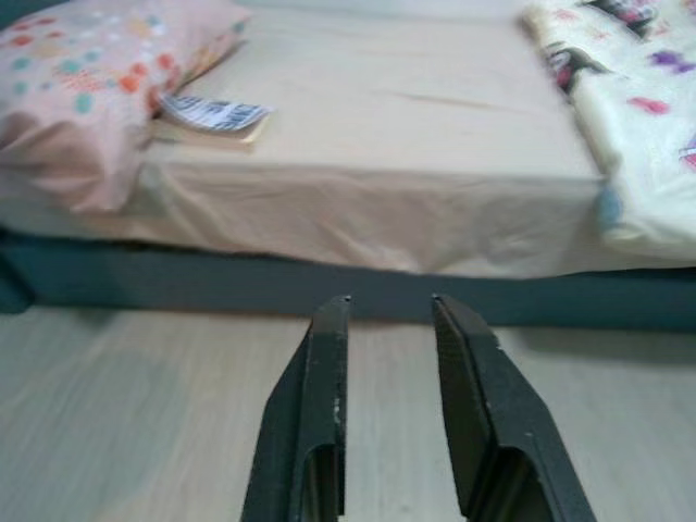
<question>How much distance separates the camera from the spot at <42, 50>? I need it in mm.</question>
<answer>687</answer>
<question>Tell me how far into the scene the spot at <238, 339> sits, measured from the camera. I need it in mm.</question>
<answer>934</answer>
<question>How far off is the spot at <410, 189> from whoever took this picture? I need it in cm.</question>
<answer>71.6</answer>
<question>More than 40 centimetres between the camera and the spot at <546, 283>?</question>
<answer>Yes.</answer>
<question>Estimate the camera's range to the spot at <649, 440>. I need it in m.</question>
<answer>0.817</answer>
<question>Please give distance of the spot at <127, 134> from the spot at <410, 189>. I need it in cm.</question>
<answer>44.8</answer>
